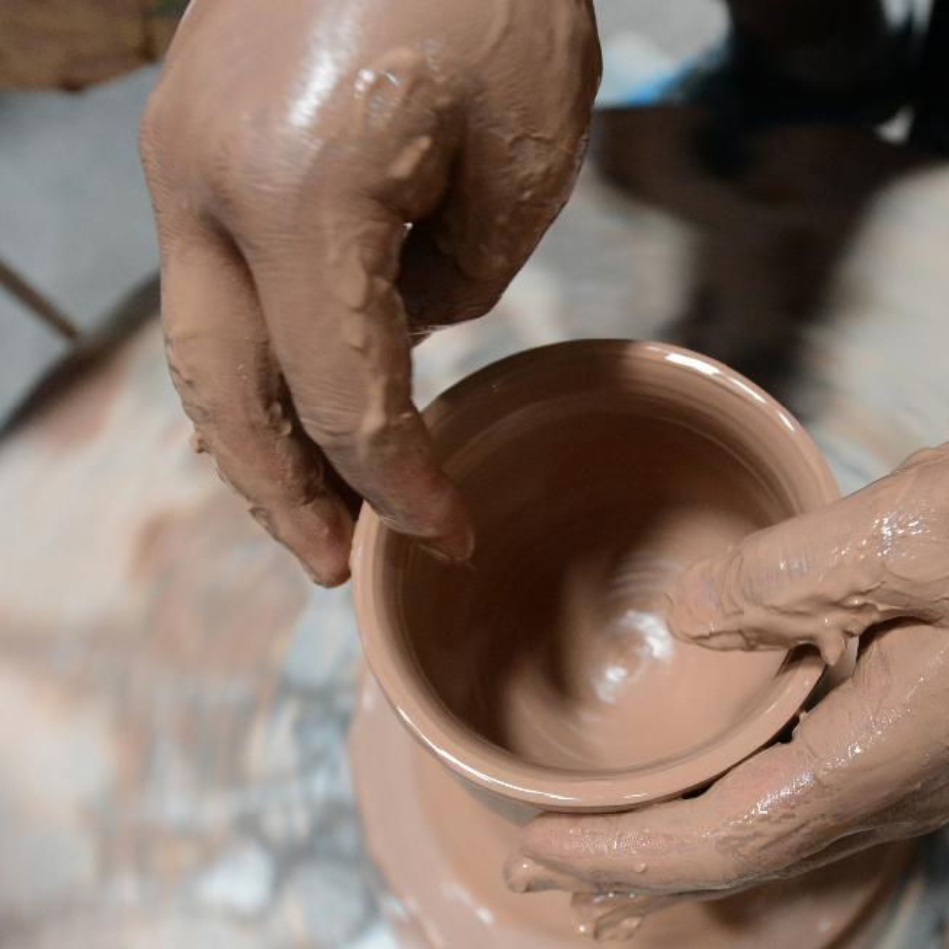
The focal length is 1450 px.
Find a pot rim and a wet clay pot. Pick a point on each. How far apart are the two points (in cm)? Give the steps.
Pot rim: at (512, 766), depth ≈ 32.0 cm
Wet clay pot: at (573, 632), depth ≈ 41.9 cm
Offset across the image ≈ 2.0 cm
Depth offset = 41.9 - 32.0 = 9.9 cm
Distance = √(offset across the image² + depth offset²) = √(2.0² + 9.9²) = 10.1 cm
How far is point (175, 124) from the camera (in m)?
0.307
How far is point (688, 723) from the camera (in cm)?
39.5
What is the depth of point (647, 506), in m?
0.422
